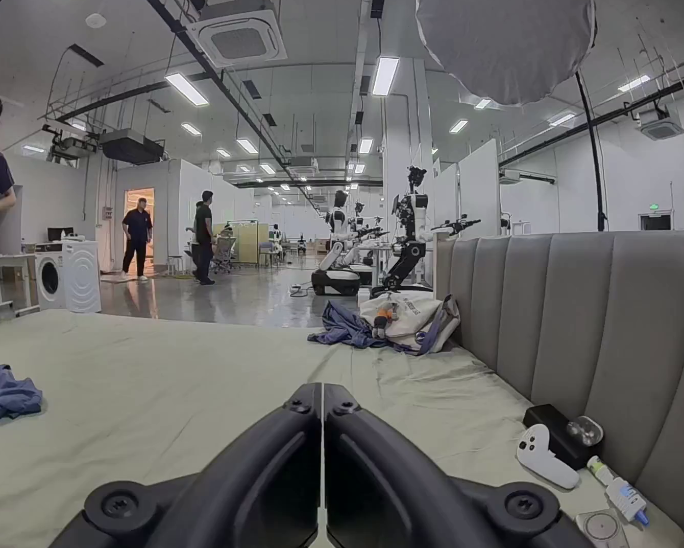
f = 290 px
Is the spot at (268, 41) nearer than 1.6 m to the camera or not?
No.

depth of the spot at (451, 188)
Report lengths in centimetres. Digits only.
347.7

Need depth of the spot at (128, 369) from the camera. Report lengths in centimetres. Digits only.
59.9

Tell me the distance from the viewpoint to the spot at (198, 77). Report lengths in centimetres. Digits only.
379.9

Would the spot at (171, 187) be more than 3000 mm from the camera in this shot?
Yes.

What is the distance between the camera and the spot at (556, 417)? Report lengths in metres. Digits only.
0.384

